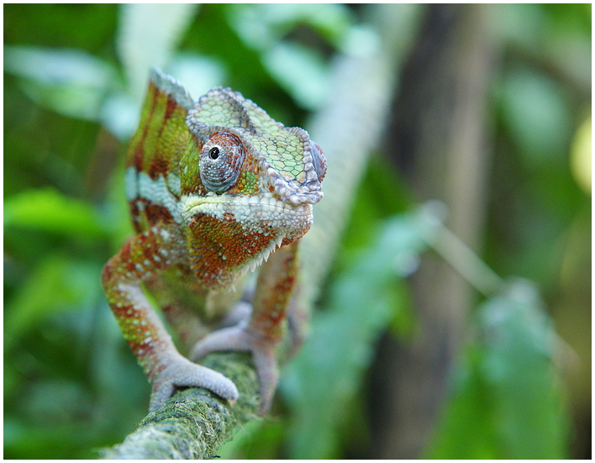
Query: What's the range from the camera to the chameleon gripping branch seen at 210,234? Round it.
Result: about 20 centimetres
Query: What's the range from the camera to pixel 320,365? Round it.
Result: about 28 centimetres
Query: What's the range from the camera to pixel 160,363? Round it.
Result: about 21 centimetres
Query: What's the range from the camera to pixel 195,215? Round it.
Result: about 20 centimetres
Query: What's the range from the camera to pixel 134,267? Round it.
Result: about 21 centimetres
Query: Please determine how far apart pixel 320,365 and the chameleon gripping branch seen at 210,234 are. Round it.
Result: about 10 centimetres
